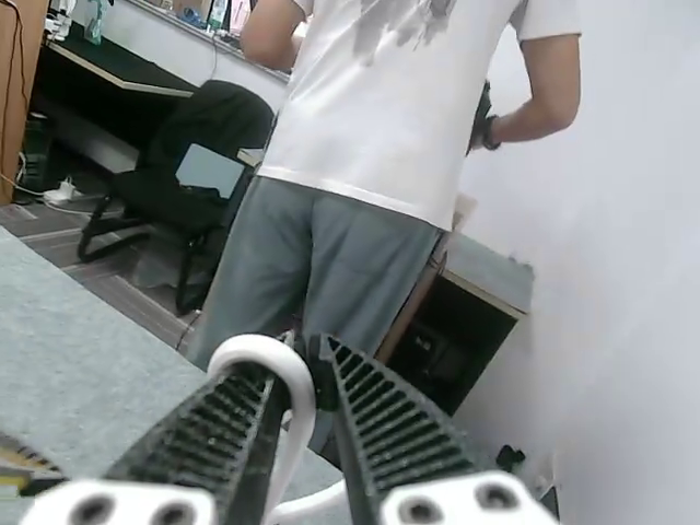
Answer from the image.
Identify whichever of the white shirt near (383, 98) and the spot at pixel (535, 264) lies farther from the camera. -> The spot at pixel (535, 264).
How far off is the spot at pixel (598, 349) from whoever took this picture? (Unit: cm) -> 154.0 centimeters.
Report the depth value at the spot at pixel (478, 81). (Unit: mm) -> 793 millimeters.
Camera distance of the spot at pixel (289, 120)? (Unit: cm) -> 84.2 centimeters.
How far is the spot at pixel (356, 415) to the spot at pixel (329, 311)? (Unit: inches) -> 29.8 inches.
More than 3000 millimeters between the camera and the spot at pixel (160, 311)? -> No.
